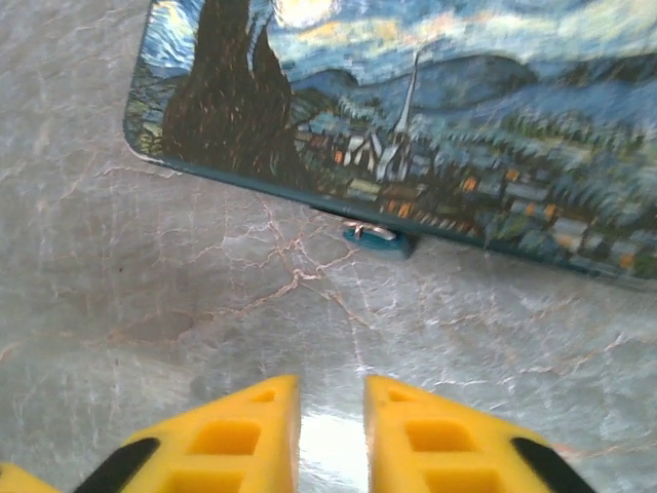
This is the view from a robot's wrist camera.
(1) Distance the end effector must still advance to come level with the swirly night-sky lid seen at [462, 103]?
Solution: In the pointing direction, the distance still to close between the jaws and the swirly night-sky lid seen at [462, 103] is 3.8 cm.
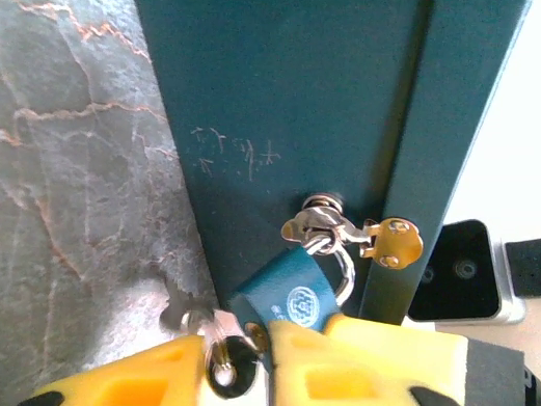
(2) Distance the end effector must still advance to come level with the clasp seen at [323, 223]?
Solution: In the pointing direction, the distance still to close between the jaws and the clasp seen at [323, 223] is 2.1 cm.
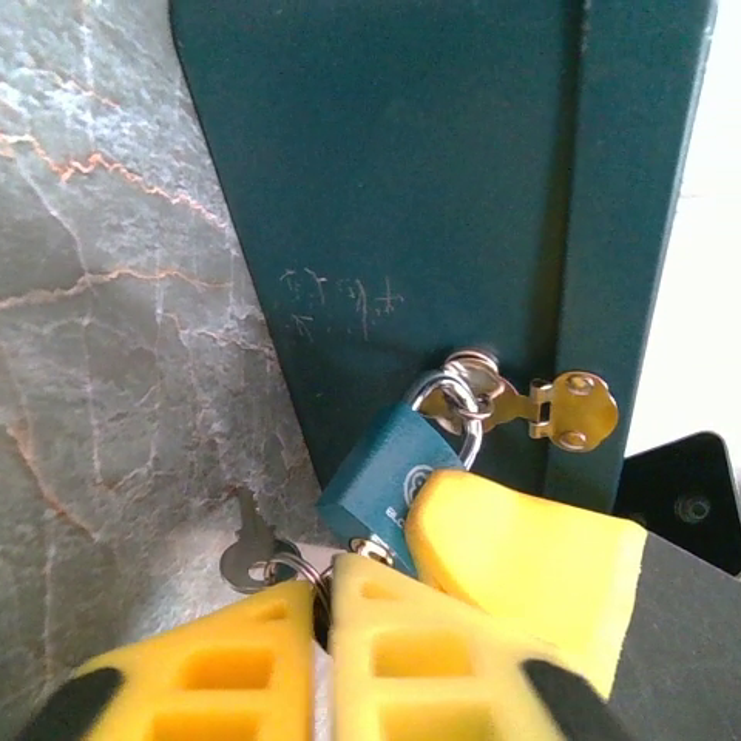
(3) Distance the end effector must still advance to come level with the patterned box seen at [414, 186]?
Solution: In the pointing direction, the distance still to close between the jaws and the patterned box seen at [414, 186] is 2.7 cm.
